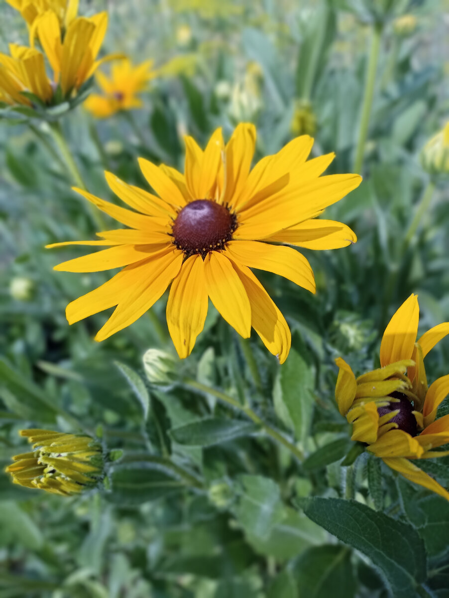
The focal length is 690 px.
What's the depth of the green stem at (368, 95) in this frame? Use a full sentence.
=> From where the picture was taken, the green stem at (368, 95) is about 11.8 in away.
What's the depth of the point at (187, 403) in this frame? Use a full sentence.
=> From where the picture was taken, the point at (187, 403) is about 10.6 in away.
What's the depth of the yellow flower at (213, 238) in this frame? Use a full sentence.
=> From where the picture was taken, the yellow flower at (213, 238) is about 7.7 in away.
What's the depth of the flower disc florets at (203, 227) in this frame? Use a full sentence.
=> From where the picture was taken, the flower disc florets at (203, 227) is about 7.6 in away.
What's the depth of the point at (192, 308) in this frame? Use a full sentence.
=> From where the picture was taken, the point at (192, 308) is about 6.9 in away.
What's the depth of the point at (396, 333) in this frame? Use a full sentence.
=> From where the picture was taken, the point at (396, 333) is about 6.8 in away.
